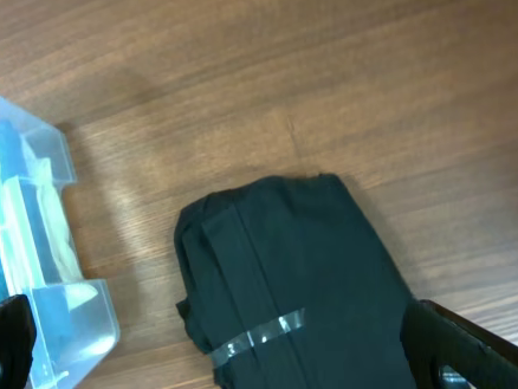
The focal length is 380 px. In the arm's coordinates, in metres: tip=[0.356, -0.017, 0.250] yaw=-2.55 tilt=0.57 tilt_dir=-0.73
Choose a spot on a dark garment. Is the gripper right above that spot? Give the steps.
Dark garment: at (282, 252)
Spot straight below the gripper: (271, 251)
Offset right in the picture ≈ 0.008 m
Offset up in the picture ≈ -0.001 m
Picture right, in the arm's axes = (cos(yaw), sin(yaw)) = (cos(-2.55), sin(-2.55)) = (-0.830, -0.558)
Picture up, in the arm's axes = (-sin(yaw), cos(yaw)) = (0.558, -0.830)
Move = offset right × picture right + offset up × picture up = 0.008 × (-0.830, -0.558) + (-0.001) × (0.558, -0.830) = (-0.007, -0.004) m
New position = tip + move = (0.356, -0.017) + (-0.007, -0.004) = (0.349, -0.021) m
Length of the move = √((-0.007)² + (-0.004)²) = 0.008 m
Lined up (within 0.02 m)? 0.008 < 0.02, so yes
